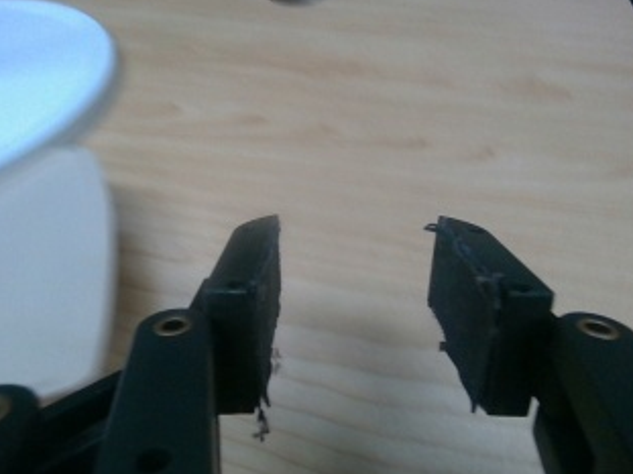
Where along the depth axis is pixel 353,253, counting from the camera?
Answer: Approx. 0.179m
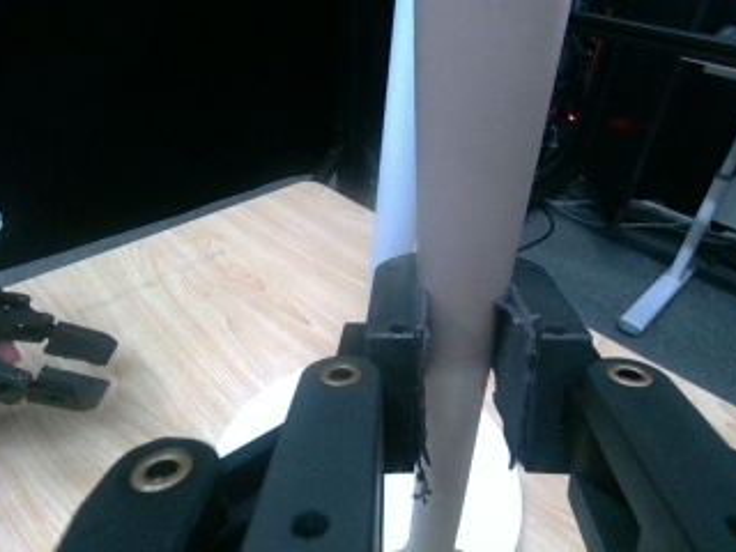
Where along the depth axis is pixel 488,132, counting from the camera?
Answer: Approx. 0.068m
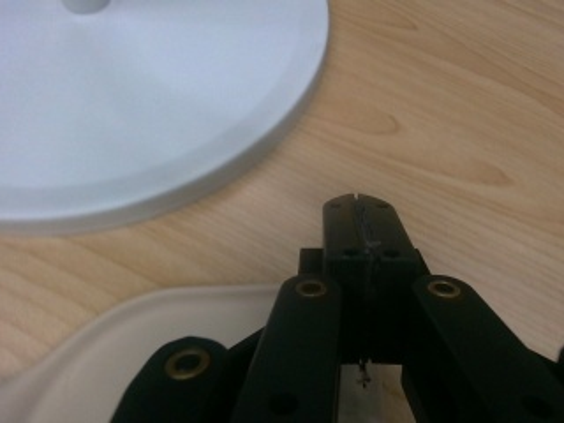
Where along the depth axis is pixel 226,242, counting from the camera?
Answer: Approx. 0.139m
